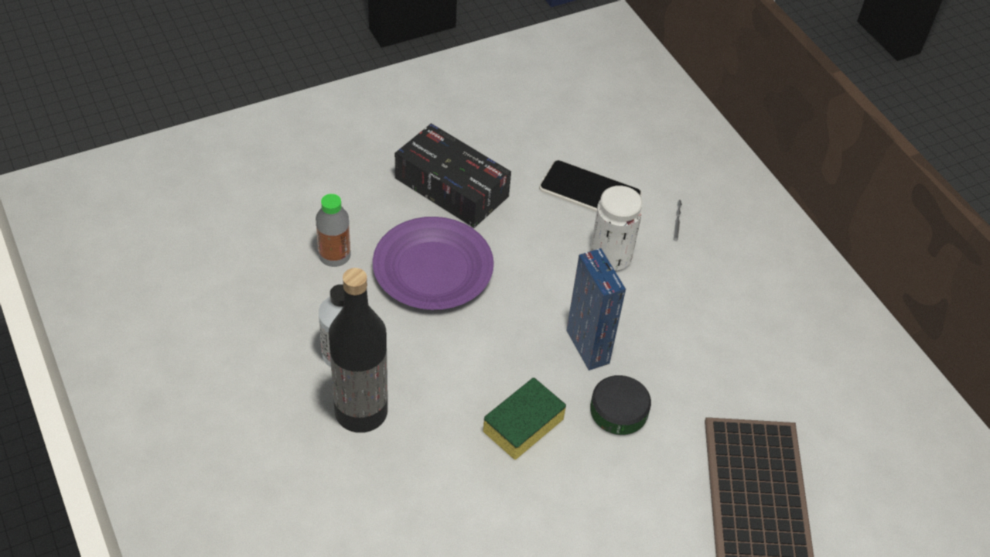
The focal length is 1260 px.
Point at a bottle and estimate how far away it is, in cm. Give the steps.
Location: (358, 359)
Edge pixels: (330, 351), (386, 349)
Apparent size = √((386 - 330)² + (351 - 349)²) = 56 px
Physical size ≈ 7.3 cm
Distance from the camera = focal length × physical size / apparent size = 1260 × 7.3 / 56 = 164.2 cm
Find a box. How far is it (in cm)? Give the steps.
Location: (452, 175)
Edge pixels: (404, 144), (500, 204)
Apparent size = √((500 - 404)² + (204 - 144)²) = 113 px
Physical size ≈ 18.4 cm
Distance from the camera = focal length × physical size / apparent size = 1260 × 18.4 / 113 = 205.2 cm
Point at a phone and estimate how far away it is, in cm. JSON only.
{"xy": [578, 185], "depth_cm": 208.9}
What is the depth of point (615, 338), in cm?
182.2
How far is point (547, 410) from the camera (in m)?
1.77
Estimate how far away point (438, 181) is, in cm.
200.8
